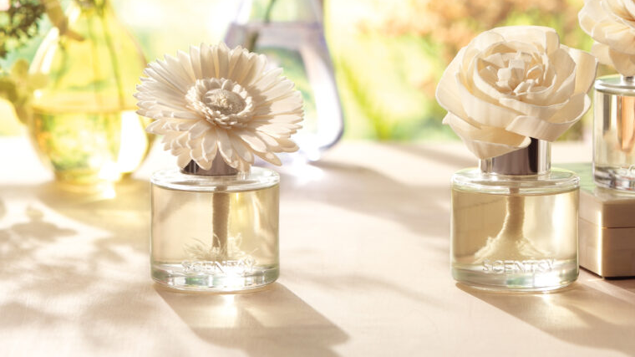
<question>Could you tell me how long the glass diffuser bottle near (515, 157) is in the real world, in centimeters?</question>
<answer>13.3 cm</answer>
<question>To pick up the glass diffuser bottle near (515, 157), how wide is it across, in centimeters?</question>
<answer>6.1 cm</answer>
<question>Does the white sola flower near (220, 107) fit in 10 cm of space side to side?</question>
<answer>yep</answer>
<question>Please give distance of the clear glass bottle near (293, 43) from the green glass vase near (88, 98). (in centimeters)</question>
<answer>15.6 cm</answer>
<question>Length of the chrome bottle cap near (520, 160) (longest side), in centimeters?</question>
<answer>3.5 cm</answer>
